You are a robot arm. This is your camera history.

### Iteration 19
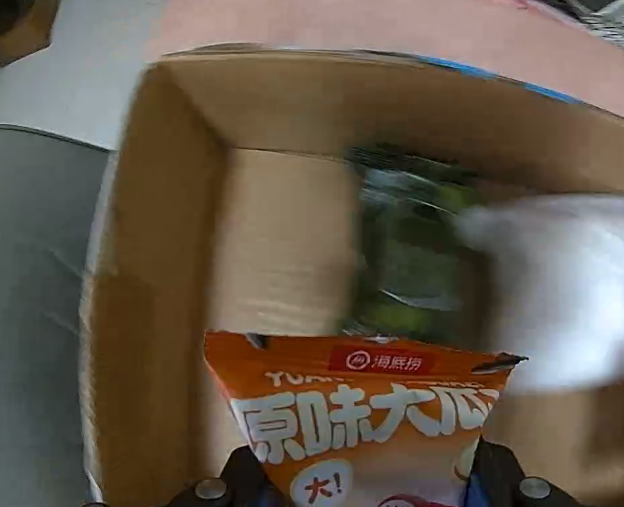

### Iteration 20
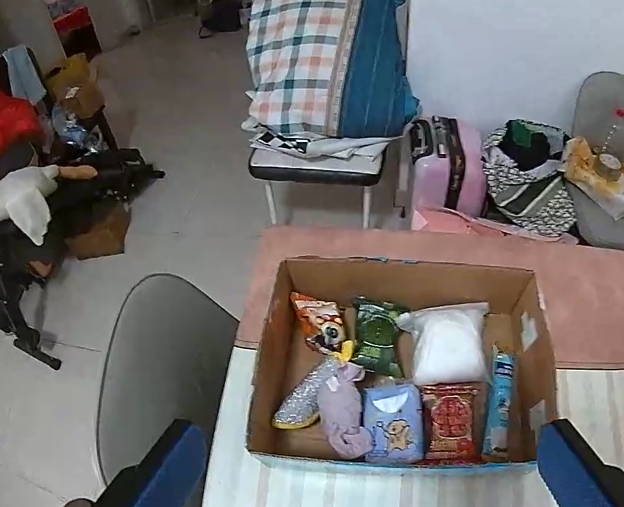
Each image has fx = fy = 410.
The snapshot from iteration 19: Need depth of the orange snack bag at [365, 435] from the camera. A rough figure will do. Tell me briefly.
Somewhere near 0.08 m.
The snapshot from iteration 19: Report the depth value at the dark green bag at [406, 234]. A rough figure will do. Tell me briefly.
It's roughly 0.20 m from the lens.

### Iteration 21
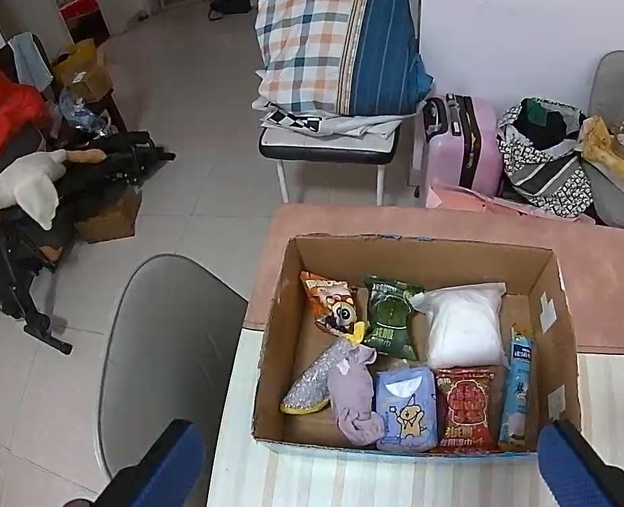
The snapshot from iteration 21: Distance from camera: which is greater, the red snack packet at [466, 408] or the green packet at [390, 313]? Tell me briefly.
The green packet is the more distant one.
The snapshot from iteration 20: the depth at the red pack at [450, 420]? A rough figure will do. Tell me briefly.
Somewhere near 0.44 m.
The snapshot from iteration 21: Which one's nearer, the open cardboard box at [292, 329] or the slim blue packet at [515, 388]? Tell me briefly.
Going with the slim blue packet.
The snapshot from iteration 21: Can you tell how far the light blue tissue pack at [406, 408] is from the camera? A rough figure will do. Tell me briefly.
Looks like 0.44 m.
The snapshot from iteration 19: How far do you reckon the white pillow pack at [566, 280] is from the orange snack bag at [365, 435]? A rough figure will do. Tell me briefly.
They're about 0.15 m apart.
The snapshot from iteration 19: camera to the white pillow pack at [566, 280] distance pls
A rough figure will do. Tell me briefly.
I'd estimate 0.18 m.
